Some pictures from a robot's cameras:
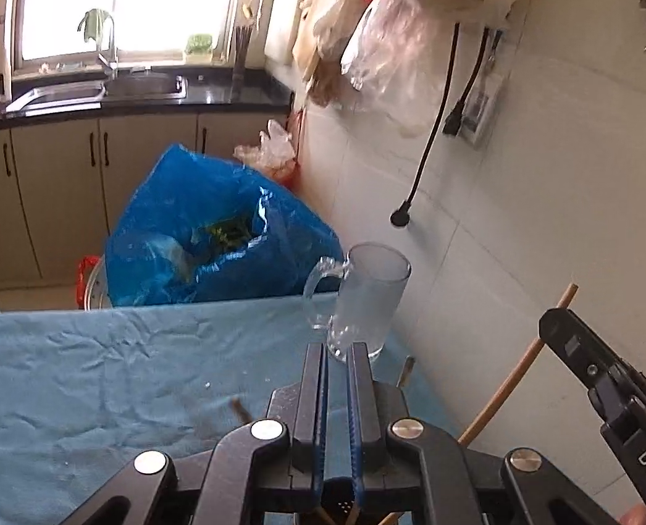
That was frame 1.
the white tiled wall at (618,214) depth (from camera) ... 325 mm
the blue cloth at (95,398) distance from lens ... 379 mm
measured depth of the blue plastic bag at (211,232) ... 805 mm
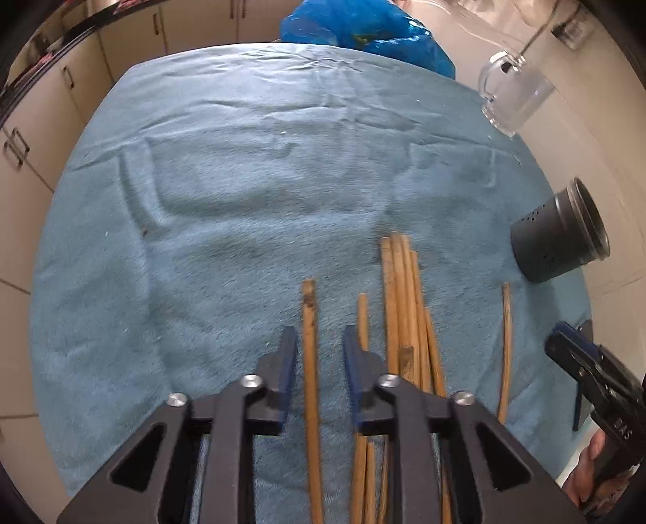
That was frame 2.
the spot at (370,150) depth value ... 197 mm
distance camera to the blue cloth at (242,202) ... 159 mm
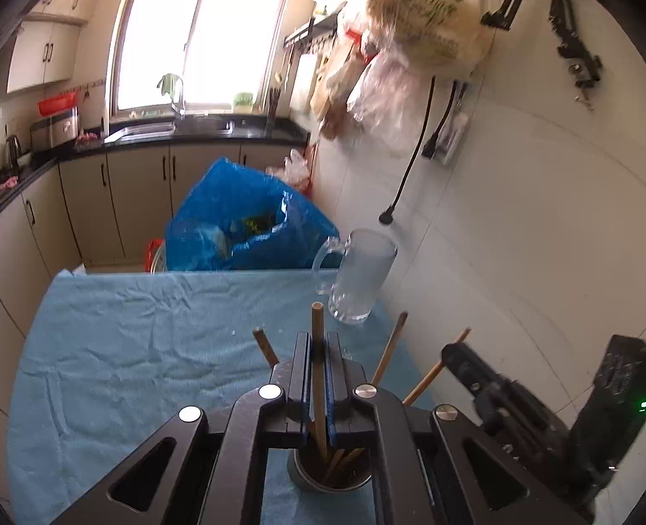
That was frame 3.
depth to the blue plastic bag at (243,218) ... 730 mm
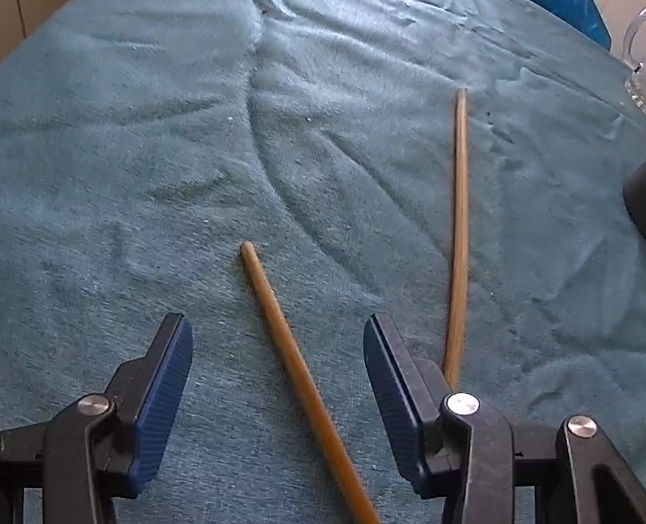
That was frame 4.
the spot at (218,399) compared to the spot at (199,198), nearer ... the spot at (218,399)
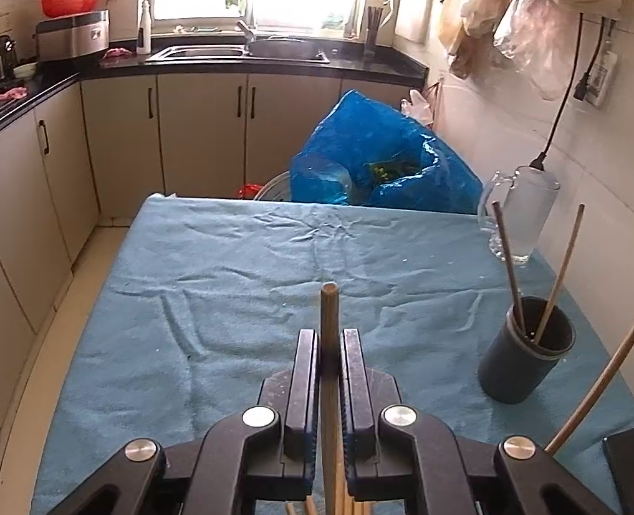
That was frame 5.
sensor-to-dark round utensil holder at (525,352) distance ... 330 mm
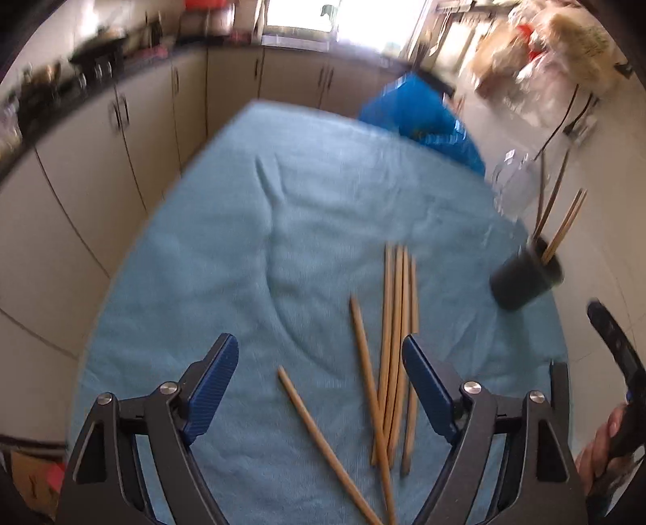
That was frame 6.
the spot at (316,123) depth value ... 451 mm
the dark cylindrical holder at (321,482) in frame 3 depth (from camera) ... 171 mm
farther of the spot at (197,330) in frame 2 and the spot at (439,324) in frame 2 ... the spot at (439,324) in frame 2
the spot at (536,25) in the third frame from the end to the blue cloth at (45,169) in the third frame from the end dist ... 538 mm
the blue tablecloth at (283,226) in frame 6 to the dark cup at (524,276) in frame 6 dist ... 321 mm
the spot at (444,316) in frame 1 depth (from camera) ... 637 mm
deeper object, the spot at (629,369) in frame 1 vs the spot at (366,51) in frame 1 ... the spot at (366,51) in frame 1
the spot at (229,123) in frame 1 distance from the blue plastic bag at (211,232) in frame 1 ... 675 mm
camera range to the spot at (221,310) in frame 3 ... 411 mm
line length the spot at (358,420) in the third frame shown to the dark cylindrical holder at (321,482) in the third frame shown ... 179 mm
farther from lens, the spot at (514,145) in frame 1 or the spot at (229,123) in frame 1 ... the spot at (229,123) in frame 1
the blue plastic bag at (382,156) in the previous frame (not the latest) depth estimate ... 921 mm
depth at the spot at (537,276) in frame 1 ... 445 mm
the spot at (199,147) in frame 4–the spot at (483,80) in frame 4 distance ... 236 mm
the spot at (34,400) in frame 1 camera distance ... 344 mm
